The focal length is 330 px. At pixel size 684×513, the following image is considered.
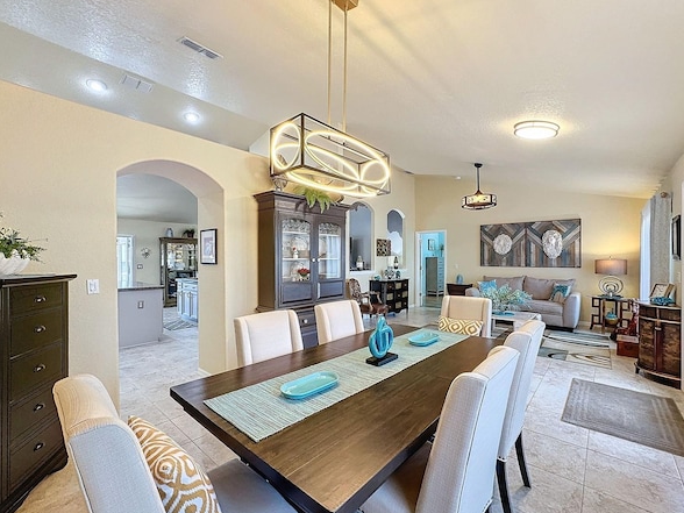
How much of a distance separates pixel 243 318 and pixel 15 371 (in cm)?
119

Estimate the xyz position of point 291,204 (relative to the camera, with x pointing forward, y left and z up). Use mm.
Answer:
(3648, 547, 570)

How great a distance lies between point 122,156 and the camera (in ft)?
9.08

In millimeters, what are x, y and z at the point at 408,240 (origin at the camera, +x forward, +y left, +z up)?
(8703, -1772, 424)

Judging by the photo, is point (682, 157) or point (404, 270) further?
point (404, 270)

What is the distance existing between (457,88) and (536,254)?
5.74 meters

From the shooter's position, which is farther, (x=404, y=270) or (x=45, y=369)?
(x=404, y=270)

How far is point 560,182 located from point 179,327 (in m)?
7.38

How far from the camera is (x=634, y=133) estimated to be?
9.15 ft

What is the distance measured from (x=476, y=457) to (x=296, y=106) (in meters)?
3.13

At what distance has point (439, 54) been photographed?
207cm

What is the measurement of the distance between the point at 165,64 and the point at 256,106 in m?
0.89

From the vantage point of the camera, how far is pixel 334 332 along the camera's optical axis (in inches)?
107

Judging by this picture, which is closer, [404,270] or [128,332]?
[128,332]

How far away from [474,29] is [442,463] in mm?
2078

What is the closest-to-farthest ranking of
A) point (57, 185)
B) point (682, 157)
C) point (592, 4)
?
point (592, 4) → point (57, 185) → point (682, 157)

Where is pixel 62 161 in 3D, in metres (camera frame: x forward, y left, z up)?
(2.48, 2.04, 0.69)

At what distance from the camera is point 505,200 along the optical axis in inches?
293

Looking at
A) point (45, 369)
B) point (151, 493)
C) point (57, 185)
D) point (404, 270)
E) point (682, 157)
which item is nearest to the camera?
point (151, 493)

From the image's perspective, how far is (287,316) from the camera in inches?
95.3

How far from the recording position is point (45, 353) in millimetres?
2063

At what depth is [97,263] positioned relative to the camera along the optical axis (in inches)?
105

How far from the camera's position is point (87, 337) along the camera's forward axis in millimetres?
2615
